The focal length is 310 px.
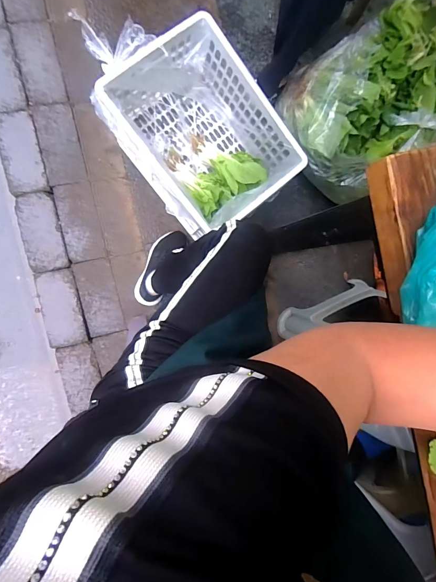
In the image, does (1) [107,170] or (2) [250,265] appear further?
(1) [107,170]

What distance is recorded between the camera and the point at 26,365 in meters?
0.951

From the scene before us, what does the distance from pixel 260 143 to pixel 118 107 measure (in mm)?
410

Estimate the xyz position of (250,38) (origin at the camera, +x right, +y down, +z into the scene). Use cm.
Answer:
(10.7, -82.2, 100.3)

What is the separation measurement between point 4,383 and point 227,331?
32.15 inches

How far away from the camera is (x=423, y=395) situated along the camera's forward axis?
0.200 m

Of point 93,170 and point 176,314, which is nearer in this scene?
point 176,314

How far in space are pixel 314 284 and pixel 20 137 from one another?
3.393 feet

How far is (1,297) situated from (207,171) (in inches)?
29.05

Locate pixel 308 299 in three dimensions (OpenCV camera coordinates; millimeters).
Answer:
(320, 28, 1104)

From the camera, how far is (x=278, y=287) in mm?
1092

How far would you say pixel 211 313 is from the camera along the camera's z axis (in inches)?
21.40

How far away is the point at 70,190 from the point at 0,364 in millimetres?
565

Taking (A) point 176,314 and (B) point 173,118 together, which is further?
(B) point 173,118

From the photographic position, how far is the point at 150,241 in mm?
978

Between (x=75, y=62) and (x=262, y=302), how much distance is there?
0.931 m

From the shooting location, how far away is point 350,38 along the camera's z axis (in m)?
0.763

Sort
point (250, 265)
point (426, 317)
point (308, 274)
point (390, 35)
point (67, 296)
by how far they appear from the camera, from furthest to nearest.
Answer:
1. point (308, 274)
2. point (67, 296)
3. point (390, 35)
4. point (250, 265)
5. point (426, 317)

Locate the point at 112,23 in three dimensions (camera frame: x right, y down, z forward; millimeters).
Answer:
(-323, -813, 932)

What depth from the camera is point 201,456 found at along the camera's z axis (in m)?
0.120

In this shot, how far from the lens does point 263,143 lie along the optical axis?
917mm

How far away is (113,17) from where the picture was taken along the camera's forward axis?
935 mm

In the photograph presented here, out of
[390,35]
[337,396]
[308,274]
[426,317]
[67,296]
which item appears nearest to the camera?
[337,396]
